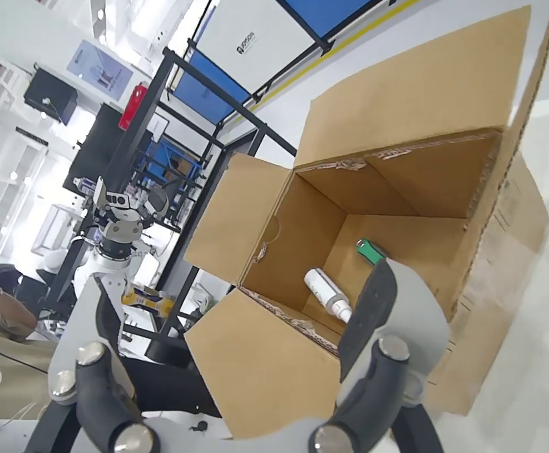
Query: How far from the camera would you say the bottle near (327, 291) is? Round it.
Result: Roughly 18 in.
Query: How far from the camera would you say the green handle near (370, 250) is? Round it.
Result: Roughly 17 in.
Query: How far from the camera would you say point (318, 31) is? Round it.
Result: Roughly 105 in.
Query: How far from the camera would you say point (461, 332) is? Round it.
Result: Roughly 9 in.
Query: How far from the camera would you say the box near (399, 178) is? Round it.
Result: Roughly 14 in.
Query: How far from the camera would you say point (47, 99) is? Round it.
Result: Roughly 141 in.
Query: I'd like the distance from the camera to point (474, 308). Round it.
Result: Roughly 9 in.
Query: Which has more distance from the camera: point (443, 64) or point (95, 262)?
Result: Point (95, 262).
